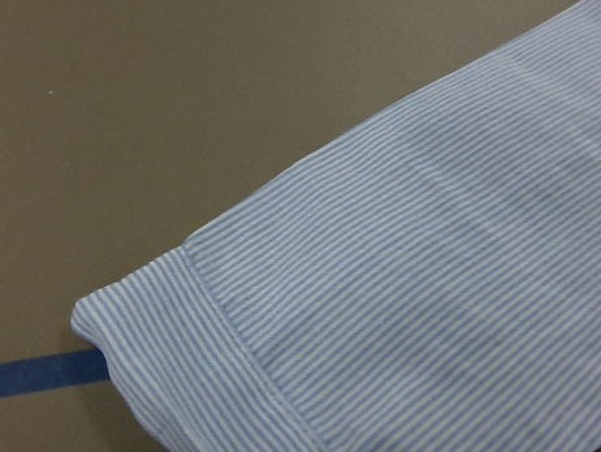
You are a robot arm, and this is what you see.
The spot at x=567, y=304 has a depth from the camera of 205 mm.
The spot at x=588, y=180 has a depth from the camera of 234 mm.
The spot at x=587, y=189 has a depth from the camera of 232 mm.
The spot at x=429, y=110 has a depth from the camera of 241 mm.
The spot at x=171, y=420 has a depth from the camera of 169 mm.
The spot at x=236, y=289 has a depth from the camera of 189 mm.
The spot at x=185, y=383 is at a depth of 173 mm.
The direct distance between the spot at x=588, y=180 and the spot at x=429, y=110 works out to 65 mm.
